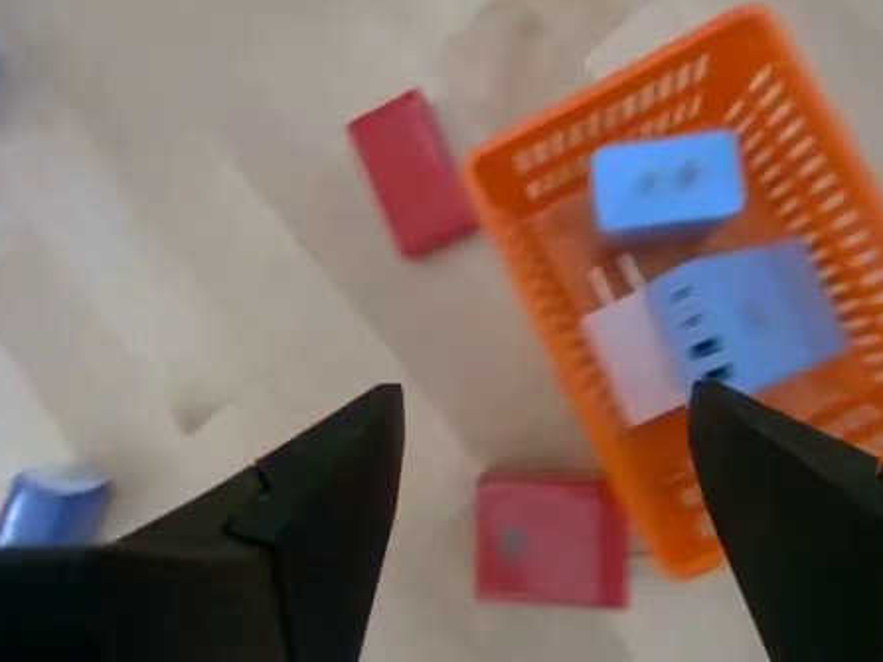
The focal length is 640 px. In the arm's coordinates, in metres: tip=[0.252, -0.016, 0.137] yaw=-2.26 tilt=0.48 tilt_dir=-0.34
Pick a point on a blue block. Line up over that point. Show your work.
Blue block: pixel (666, 184)
Spot straight below the gripper: (579, 390)
Gap right in the image ≈ 0.027 m
Gap up in the image ≈ 0.064 m
Image right, in the arm's axes = (cos(yaw), sin(yaw)) = (cos(-2.26), sin(-2.26)) = (-0.636, -0.772)
Image up, in the arm's axes = (-sin(yaw), cos(yaw)) = (0.772, -0.636)
Move = gap right × image right + gap up × image up = 0.027 × (-0.636, -0.772) + 0.064 × (0.772, -0.636) = (0.032, -0.062) m
Goal = tip + move = (0.252, -0.016) + (0.032, -0.062) = (0.284, -0.078) m
Distance to move = √(0.032² + (-0.062)²) = 0.070 m
Lined up to begin with (within 0.02 m)? 0.070 ≥ 0.02, so no
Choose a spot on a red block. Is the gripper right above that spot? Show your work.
Red block: pixel (548, 540)
Spot straight below the gripper: (579, 390)
Gap right in the image ≈ -0.013 m
Gap up in the image ≈ -0.055 m
Image right, in the arm's axes = (cos(yaw), sin(yaw)) = (cos(-2.26), sin(-2.26)) = (-0.636, -0.772)
Image up, in the arm's axes = (-sin(yaw), cos(yaw)) = (0.772, -0.636)
Move = gap right × image right + gap up × image up = -0.013 × (-0.636, -0.772) + (-0.055) × (0.772, -0.636) = (-0.034, 0.045) m
Goal = tip + move = (0.252, -0.016) + (-0.034, 0.045) = (0.218, 0.029) m
Distance to move = √((-0.034)² + 0.045²) = 0.056 m
Lined up (within 0.02 m)? 0.056 ≥ 0.02, so no
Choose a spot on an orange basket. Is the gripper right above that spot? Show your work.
Orange basket: pixel (777, 172)
Spot straight below the gripper: (579, 390)
Gap right in the image ≈ 0.070 m
Gap up in the image ≈ 0.078 m
Image right, in the arm's axes = (cos(yaw), sin(yaw)) = (cos(-2.26), sin(-2.26)) = (-0.636, -0.772)
Image up, in the arm's axes = (-sin(yaw), cos(yaw)) = (0.772, -0.636)
Move = gap right × image right + gap up × image up = 0.070 × (-0.636, -0.772) + 0.078 × (0.772, -0.636) = (0.016, -0.104) m
Goal = tip + move = (0.252, -0.016) + (0.016, -0.104) = (0.268, -0.120) m
Distance to move = √(0.016² + (-0.104)²) = 0.105 m
Lined up (within 0.02 m)? 0.105 ≥ 0.02, so no
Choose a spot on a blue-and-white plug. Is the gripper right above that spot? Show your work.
Blue-and-white plug: pixel (714, 336)
Spot straight below the gripper: (579, 390)
Gap right in the image ≈ 0.043 m
Gap up in the image ≈ 0.017 m
Image right, in the arm's axes = (cos(yaw), sin(yaw)) = (cos(-2.26), sin(-2.26)) = (-0.636, -0.772)
Image up, in the arm's axes = (-sin(yaw), cos(yaw)) = (0.772, -0.636)
Move = gap right × image right + gap up × image up = 0.043 × (-0.636, -0.772) + 0.017 × (0.772, -0.636) = (-0.014, -0.044) m
Goal = tip + move = (0.252, -0.016) + (-0.014, -0.044) = (0.238, -0.060) m
Distance to move = √((-0.014)² + (-0.044)²) = 0.046 m
Lined up (within 0.02 m)? 0.046 ≥ 0.02, so no
